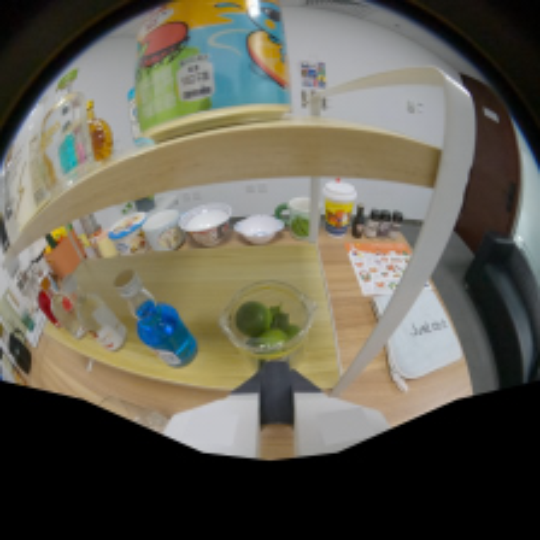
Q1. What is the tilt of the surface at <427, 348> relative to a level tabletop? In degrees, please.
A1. 2°

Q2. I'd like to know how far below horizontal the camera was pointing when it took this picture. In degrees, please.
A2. 42°

